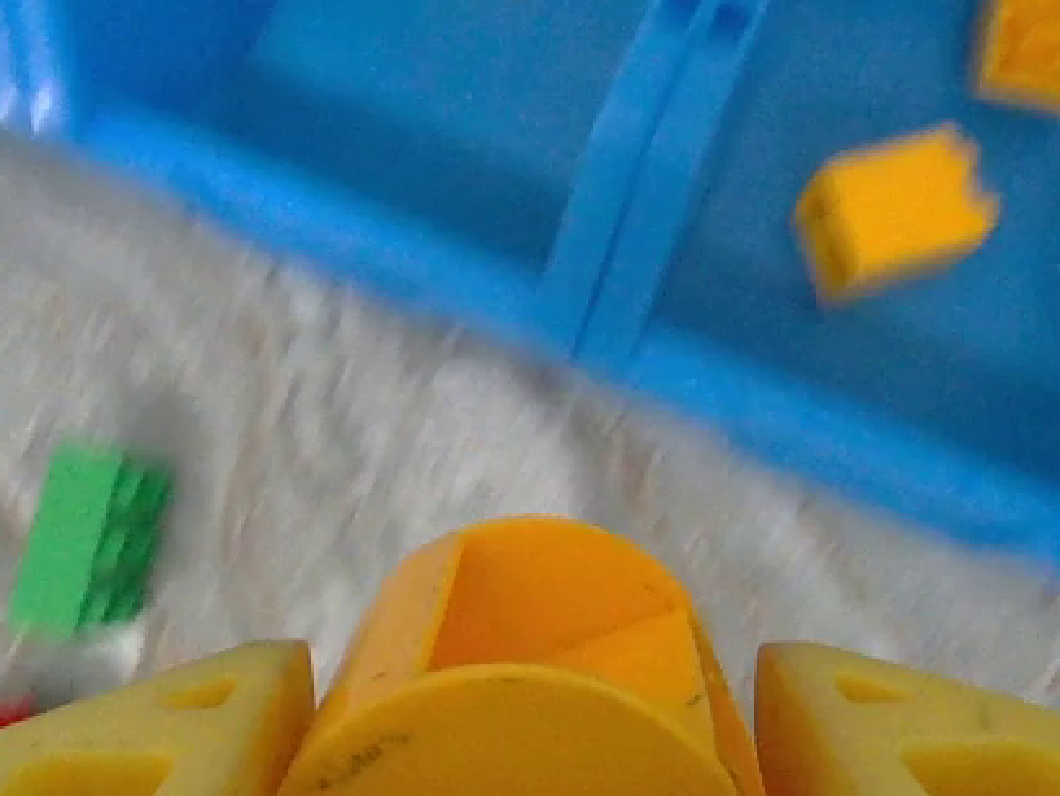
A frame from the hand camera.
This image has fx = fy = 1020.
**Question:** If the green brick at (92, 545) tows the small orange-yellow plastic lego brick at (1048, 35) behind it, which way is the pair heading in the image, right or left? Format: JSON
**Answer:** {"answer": "left"}

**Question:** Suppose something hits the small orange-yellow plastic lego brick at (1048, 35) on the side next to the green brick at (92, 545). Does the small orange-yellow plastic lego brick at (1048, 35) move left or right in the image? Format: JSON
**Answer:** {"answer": "right"}

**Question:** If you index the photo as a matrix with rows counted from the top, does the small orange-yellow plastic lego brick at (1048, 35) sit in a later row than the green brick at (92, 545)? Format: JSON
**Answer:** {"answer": "no"}

